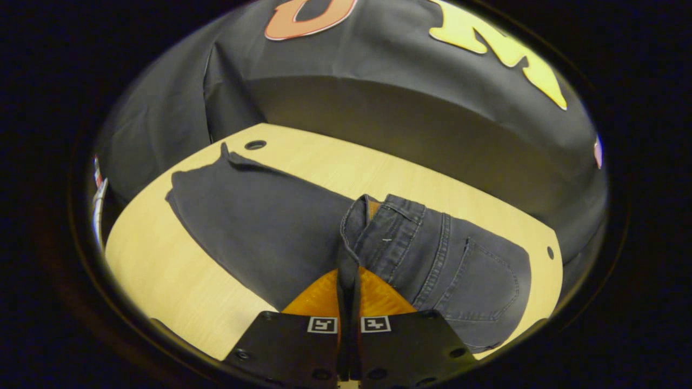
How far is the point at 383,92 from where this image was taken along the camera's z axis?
0.943ft

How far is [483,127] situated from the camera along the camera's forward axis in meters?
0.238

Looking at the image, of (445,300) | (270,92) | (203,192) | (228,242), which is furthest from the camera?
(270,92)

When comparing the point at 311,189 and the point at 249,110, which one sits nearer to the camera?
the point at 311,189

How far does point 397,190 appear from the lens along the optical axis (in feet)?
0.957

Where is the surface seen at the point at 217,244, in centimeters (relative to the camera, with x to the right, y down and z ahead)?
(-15.8, 6.3, 16.2)

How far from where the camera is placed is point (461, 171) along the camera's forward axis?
33.5 centimetres

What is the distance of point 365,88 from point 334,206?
0.286m

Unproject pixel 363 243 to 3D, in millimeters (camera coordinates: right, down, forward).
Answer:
(16, 52, 174)

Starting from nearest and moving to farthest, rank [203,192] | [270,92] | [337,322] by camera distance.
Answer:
[337,322] < [203,192] < [270,92]

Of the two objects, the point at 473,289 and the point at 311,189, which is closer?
the point at 473,289

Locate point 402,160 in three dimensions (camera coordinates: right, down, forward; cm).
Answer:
(12.8, -10.0, 38.0)

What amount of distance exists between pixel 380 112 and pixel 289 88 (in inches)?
9.96

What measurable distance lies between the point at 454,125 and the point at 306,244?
35.2 centimetres

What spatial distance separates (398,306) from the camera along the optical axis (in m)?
0.085

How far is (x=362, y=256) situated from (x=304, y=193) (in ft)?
0.439

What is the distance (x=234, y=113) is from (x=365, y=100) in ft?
1.463

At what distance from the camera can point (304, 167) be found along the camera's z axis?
0.316 meters

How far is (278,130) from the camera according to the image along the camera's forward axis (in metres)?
0.442

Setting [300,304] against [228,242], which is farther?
[228,242]

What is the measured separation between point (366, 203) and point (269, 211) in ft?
0.416

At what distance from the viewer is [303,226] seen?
0.661 feet

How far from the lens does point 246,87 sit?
1.173 feet
